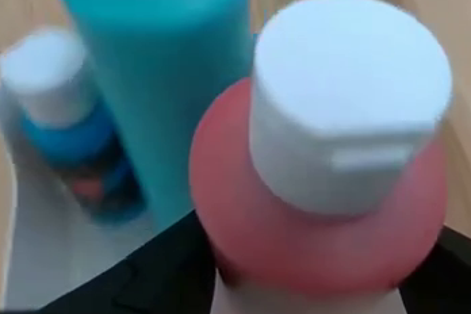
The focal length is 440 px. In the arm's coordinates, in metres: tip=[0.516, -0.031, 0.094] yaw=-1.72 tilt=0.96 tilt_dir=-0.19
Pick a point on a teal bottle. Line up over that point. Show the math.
Teal bottle: at (164, 26)
Spot straight below the gripper: (305, 223)
Offset right in the picture: about -0.035 m
Offset up in the picture: about 0.031 m
Picture right, in the arm's axes = (cos(yaw), sin(yaw)) = (cos(-1.72), sin(-1.72)) = (-0.149, -0.989)
Picture up, in the arm's axes = (-sin(yaw), cos(yaw)) = (0.989, -0.149)
Move = offset right * picture right + offset up * picture up = -0.035 * (-0.149, -0.989) + 0.031 * (0.989, -0.149) = (0.036, 0.030) m
Target = tip + move = (0.516, -0.031) + (0.036, 0.030) = (0.552, -0.001) m
Length of the move = sqrt(0.036^2 + 0.030^2) = 0.047 m
Lined up to begin with (within 0.02 m)? 0.047 >= 0.02, so no
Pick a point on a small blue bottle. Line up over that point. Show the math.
Small blue bottle: at (68, 126)
Spot straight below the gripper: (305, 223)
Offset right in the picture: about -0.078 m
Offset up in the picture: about 0.045 m
Picture right, in the arm's axes = (cos(yaw), sin(yaw)) = (cos(-1.72), sin(-1.72)) = (-0.149, -0.989)
Picture up, in the arm's axes = (-sin(yaw), cos(yaw)) = (0.989, -0.149)
Move = offset right * picture right + offset up * picture up = -0.078 * (-0.149, -0.989) + 0.045 * (0.989, -0.149) = (0.056, 0.070) m
Target = tip + move = (0.516, -0.031) + (0.056, 0.070) = (0.572, 0.039) m
Length of the move = sqrt(0.056^2 + 0.070^2) = 0.090 m
Lined up to begin with (within 0.02 m)? 0.090 >= 0.02, so no
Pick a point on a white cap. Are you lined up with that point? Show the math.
White cap: at (325, 196)
Spot straight below the gripper: (305, 223)
Offset right in the picture: about -0.005 m (measured parallel to the ground, though from here the point appears right of the landing spot)
Offset up in the picture: about -0.017 m (measured parallel to the ground, though from here the point appears above the landing spot)
Picture right, in the arm's axes = (cos(yaw), sin(yaw)) = (cos(-1.72), sin(-1.72)) = (-0.149, -0.989)
Picture up, in the arm's axes = (-sin(yaw), cos(yaw)) = (0.989, -0.149)
Move = offset right * picture right + offset up * picture up = -0.005 * (-0.149, -0.989) + (-0.017) * (0.989, -0.149) = (-0.016, 0.007) m
Target = tip + move = (0.516, -0.031) + (-0.016, 0.007) = (0.500, -0.024) m
Length of the move = sqrt((-0.016)^2 + 0.007^2) = 0.017 m
Lined up (within 0.02 m)? 0.017 < 0.02, so yes
